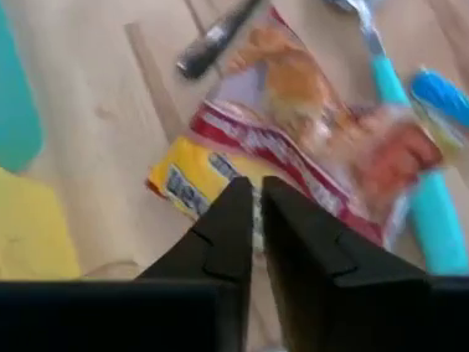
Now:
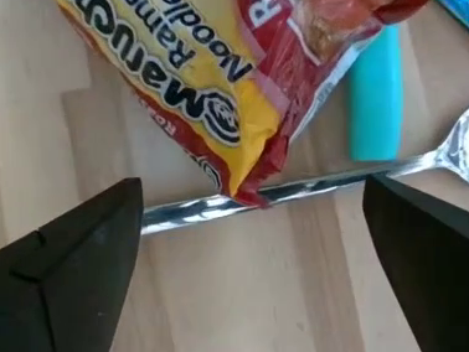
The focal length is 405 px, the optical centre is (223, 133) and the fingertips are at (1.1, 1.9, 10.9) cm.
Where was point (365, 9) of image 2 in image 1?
[401, 179]
